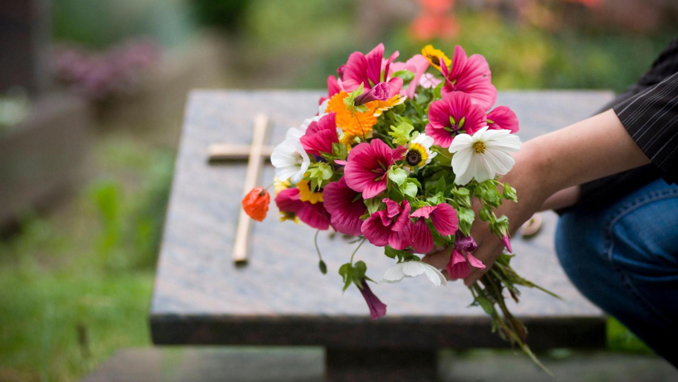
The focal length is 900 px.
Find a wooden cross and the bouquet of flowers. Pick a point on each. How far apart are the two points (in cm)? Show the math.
Wooden cross: pixel (249, 176), depth ≈ 139.4 cm
Bouquet of flowers: pixel (405, 172), depth ≈ 90.2 cm
Offset in the image plane ≈ 20.4 cm
Depth offset = 139.4 − 90.2 = 49.2 cm
Total distance = √(offset in the image plane² + depth offset²) = √(20.4² + 49.2²) = 53.3 cm
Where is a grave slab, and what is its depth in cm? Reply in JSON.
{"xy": [293, 257], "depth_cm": 132.2}
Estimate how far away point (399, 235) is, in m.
0.895
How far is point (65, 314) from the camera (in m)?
1.743
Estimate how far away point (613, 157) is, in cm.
97.3
